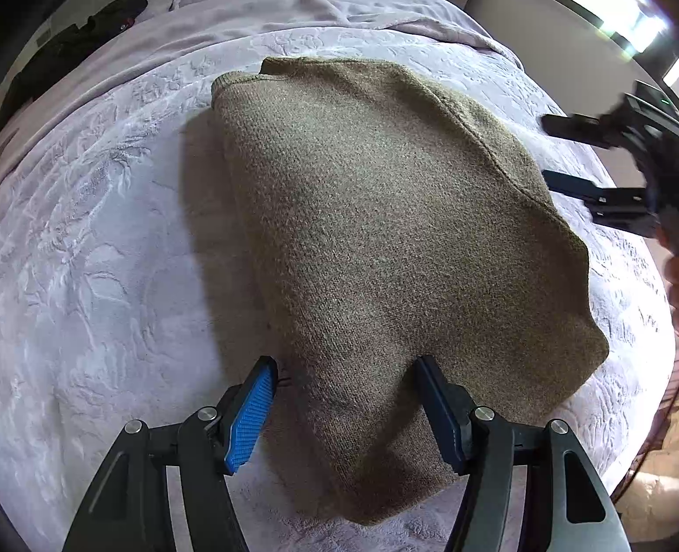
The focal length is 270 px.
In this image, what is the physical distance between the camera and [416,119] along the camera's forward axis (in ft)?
0.522

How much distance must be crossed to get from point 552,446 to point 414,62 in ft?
1.328

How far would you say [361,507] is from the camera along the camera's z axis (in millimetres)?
85

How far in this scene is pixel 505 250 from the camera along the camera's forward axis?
0.441ft

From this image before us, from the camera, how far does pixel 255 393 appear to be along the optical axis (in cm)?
8.7

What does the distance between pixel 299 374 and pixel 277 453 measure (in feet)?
0.144

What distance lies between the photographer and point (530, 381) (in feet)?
0.373

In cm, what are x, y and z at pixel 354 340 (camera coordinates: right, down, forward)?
(0.6, 2.6, 10.8)

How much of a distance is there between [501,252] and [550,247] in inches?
1.90

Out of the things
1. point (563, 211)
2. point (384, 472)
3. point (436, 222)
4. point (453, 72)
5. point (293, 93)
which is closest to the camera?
point (384, 472)

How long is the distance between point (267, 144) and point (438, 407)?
14.9 centimetres

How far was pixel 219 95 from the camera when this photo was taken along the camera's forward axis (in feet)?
0.510

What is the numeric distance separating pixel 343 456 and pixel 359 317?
0.197 ft

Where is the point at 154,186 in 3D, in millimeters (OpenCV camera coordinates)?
(-129, -65, 149)

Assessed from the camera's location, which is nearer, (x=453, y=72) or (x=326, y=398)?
(x=326, y=398)

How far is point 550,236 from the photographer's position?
0.139m

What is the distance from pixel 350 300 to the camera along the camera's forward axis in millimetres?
113

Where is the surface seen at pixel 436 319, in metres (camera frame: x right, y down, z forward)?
(0.044, 0.020, 0.118)

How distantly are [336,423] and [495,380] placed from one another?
8.2 centimetres

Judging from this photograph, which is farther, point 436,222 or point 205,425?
point 436,222

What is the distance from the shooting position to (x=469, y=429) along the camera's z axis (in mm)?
65

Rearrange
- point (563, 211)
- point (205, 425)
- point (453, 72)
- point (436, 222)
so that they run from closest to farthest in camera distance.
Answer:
1. point (205, 425)
2. point (436, 222)
3. point (563, 211)
4. point (453, 72)

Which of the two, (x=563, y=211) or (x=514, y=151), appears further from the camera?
(x=563, y=211)
